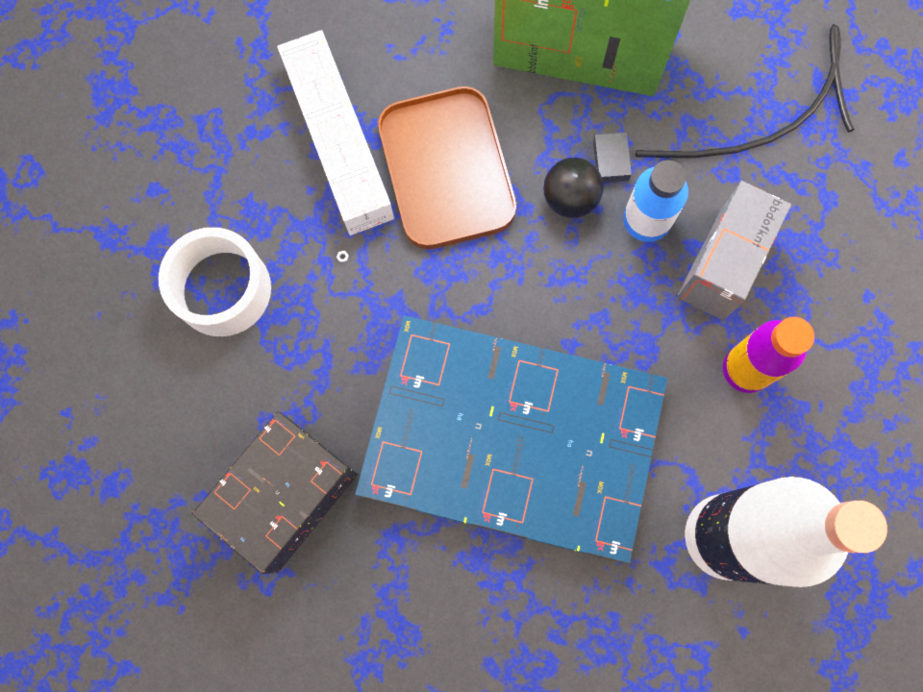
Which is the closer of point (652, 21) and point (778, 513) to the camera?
point (778, 513)

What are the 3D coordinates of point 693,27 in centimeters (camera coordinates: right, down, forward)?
(23.7, -32.5, 94.8)

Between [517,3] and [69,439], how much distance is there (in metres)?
0.574

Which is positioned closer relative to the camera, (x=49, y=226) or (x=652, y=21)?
(x=652, y=21)

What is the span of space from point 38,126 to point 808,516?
31.72 inches

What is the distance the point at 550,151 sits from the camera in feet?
3.023

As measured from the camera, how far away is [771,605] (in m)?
0.822

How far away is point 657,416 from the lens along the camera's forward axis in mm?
834

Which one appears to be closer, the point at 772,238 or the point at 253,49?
the point at 772,238

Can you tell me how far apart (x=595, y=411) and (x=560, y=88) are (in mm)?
334

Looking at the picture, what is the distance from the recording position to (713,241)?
2.686 feet

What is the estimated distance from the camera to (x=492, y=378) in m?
0.845

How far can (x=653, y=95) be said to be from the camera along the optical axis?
36.61 inches

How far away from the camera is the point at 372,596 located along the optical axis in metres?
0.831

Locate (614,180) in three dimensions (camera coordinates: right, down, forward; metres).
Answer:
(0.150, -0.162, 0.908)

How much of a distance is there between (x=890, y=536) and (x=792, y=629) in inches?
4.83

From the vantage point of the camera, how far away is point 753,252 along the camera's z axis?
81.6 cm

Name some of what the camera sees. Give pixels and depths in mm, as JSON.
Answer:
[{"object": "bottle", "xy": [656, 201], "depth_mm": 818}, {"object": "block", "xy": [612, 157], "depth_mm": 901}]
